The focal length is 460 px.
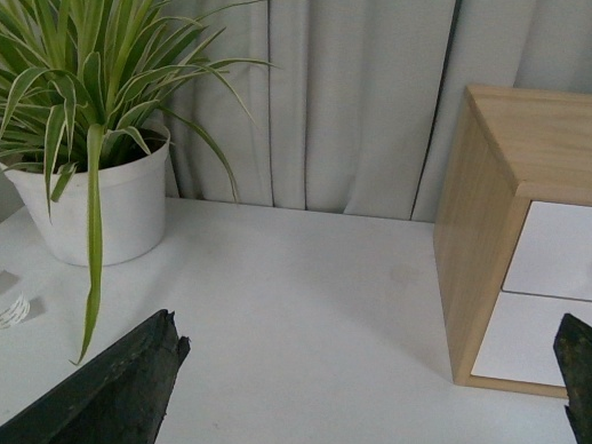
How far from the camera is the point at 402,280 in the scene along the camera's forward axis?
0.55 meters

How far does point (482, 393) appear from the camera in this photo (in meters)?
0.40

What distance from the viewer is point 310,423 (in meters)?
0.38

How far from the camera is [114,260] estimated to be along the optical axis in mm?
551

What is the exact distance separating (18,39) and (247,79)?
0.772ft

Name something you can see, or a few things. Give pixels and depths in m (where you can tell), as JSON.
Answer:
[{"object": "round white pot", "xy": [104, 206]}, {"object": "bare white bench", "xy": [298, 306], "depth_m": 0.508}]

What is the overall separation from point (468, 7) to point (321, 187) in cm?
29.2

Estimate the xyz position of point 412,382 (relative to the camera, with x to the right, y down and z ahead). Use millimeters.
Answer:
(109, 151, 416)

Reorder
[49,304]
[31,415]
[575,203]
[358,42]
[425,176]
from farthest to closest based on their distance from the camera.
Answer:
[425,176], [358,42], [49,304], [575,203], [31,415]

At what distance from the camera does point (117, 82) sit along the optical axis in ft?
1.50

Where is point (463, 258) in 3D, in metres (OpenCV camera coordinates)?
(0.162, 0.035, 0.433)

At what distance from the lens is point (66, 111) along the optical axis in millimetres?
378

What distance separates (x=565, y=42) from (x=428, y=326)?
35.7 cm

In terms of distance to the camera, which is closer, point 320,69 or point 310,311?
point 310,311

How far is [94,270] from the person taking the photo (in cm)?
40.1

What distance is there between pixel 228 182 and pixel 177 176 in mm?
76

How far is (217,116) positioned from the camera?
2.016 feet

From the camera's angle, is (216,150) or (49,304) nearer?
(49,304)
